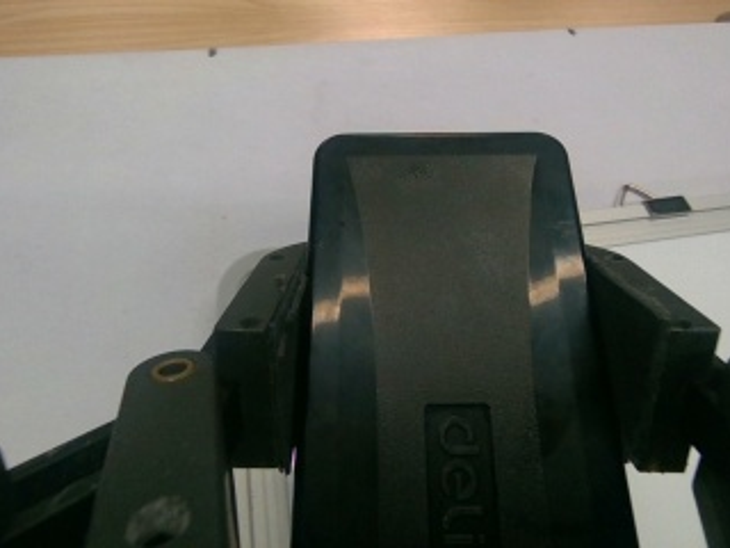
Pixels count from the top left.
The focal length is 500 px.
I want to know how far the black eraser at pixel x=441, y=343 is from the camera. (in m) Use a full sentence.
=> The distance from the camera to the black eraser at pixel x=441, y=343 is 0.077 m.
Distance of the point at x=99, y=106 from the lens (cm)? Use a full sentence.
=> The range from the camera to the point at x=99, y=106 is 23.4 cm.
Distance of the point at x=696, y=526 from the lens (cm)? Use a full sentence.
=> The range from the camera to the point at x=696, y=526 is 14.4 cm.
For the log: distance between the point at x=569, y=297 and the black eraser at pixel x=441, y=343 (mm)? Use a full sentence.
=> The distance separating the point at x=569, y=297 and the black eraser at pixel x=441, y=343 is roughly 23 mm.
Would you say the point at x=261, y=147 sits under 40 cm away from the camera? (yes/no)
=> yes
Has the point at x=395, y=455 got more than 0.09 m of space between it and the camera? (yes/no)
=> no
